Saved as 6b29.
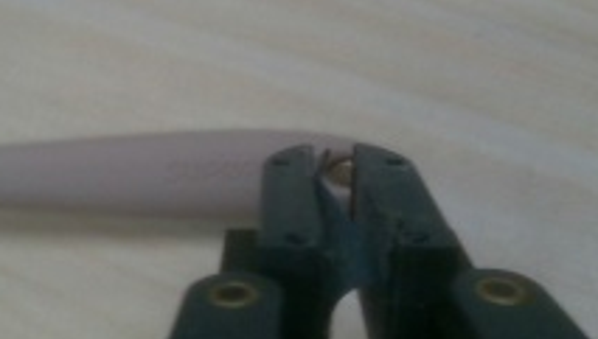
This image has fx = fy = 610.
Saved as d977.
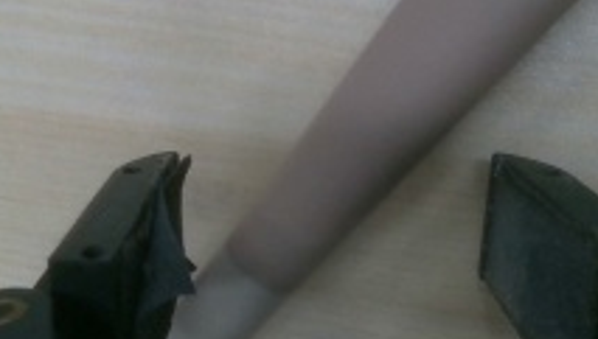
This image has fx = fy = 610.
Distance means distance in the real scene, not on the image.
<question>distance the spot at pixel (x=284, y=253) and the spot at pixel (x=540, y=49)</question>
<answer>Roughly 0.059 m in a straight line.</answer>
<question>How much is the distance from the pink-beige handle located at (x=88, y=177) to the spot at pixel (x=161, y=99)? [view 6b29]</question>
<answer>Somewhere around 0.034 m.</answer>
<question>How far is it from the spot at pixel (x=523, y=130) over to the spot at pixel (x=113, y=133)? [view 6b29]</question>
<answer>Looks like 0.115 m.</answer>
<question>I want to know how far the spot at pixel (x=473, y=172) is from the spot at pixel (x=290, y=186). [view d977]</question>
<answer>Roughly 0.034 m in a straight line.</answer>
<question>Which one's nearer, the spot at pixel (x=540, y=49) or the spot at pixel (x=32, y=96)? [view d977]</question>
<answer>Pretty sure it's the spot at pixel (x=540, y=49).</answer>
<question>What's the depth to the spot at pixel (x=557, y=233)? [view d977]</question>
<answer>Around 0.076 m.</answer>
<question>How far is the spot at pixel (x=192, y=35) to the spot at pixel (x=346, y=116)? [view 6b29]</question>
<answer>About 0.055 m, straight-line.</answer>
